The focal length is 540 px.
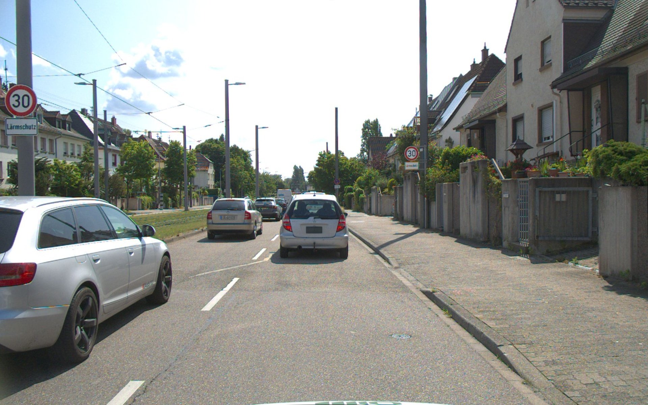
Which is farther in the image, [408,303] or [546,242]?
[546,242]

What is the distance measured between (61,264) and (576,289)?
22.8 ft

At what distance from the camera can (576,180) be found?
12.6 meters

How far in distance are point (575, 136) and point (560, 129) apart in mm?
1615

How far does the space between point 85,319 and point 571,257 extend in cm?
986

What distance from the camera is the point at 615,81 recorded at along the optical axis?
53.6ft

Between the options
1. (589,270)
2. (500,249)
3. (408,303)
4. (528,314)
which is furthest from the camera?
(500,249)

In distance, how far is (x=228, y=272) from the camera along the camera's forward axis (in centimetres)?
1107

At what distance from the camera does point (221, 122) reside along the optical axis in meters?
35.9

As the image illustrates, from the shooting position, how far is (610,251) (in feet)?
30.6

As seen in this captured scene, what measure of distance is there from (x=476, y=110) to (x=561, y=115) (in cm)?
1226

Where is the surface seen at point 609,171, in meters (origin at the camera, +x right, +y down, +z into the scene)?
(4.87, -0.45, 9.48)

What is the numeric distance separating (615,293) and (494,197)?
8136 mm

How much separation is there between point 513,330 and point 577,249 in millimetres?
7232

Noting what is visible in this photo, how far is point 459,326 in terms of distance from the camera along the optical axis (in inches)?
256

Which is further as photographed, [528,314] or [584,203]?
[584,203]

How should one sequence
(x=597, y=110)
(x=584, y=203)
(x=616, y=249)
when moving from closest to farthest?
1. (x=616, y=249)
2. (x=584, y=203)
3. (x=597, y=110)

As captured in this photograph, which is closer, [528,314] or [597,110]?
[528,314]

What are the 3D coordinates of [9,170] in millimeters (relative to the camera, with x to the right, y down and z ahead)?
(-29575, -2517, 50353)

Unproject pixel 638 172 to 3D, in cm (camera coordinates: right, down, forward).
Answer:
(490, -40, 864)

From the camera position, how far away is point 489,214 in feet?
53.5

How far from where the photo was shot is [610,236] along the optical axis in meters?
9.35

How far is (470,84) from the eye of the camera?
41503 mm
